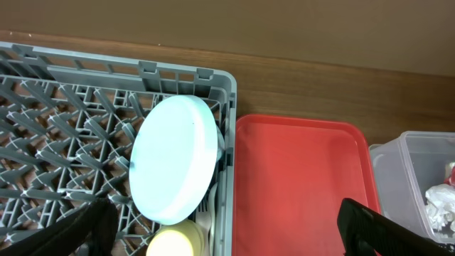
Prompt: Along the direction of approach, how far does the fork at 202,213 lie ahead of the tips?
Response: approximately 7.9 inches

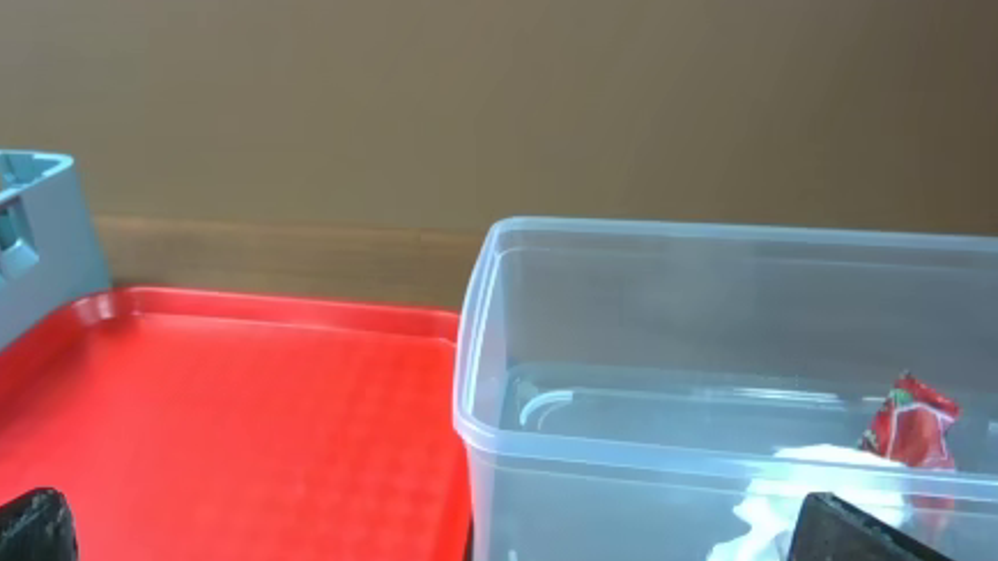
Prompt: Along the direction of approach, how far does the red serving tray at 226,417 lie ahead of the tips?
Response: approximately 10.4 inches

